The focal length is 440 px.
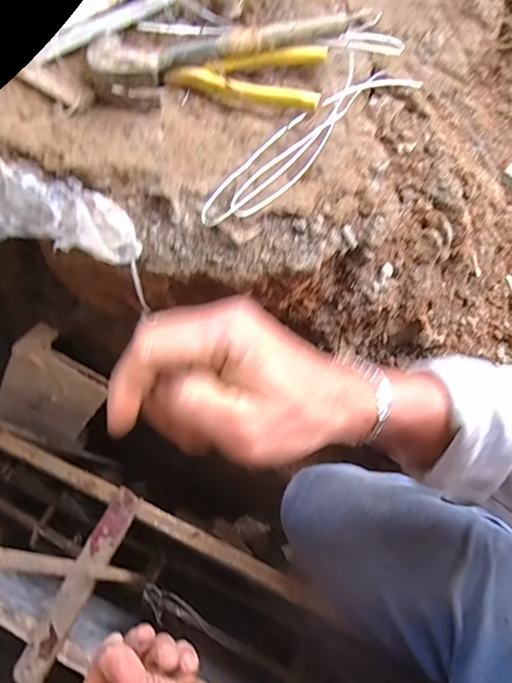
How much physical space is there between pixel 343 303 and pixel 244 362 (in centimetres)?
20.6

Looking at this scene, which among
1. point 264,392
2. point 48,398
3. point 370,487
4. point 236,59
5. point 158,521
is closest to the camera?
point 264,392

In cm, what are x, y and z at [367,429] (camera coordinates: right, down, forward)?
(6.2, 4.9, 24.7)

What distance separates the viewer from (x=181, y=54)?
428 mm

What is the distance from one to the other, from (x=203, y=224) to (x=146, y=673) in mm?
354

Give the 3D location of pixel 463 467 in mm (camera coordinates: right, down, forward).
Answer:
(127, 77, 271)

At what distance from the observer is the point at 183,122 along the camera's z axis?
0.409 meters

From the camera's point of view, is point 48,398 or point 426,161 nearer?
point 426,161

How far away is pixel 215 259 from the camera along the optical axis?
0.350 metres

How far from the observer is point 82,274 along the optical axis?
396 millimetres

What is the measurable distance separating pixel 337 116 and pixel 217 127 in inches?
4.31

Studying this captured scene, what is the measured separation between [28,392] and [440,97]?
0.714 meters

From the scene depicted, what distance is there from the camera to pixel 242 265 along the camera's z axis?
34.4 cm

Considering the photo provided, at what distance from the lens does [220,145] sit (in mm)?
395

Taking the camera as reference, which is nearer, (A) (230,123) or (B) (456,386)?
(B) (456,386)

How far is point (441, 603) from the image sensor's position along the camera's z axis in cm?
35.9

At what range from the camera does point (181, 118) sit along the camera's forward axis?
0.413 meters

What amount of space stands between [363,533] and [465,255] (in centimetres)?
29.3

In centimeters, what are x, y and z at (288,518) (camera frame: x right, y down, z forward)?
(3.0, 16.5, 41.4)

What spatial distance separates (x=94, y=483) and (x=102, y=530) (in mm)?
65

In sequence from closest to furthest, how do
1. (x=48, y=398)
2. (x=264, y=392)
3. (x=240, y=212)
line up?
(x=264, y=392) → (x=240, y=212) → (x=48, y=398)

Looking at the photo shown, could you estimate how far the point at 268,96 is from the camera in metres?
0.405

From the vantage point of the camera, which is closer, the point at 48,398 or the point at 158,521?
the point at 158,521
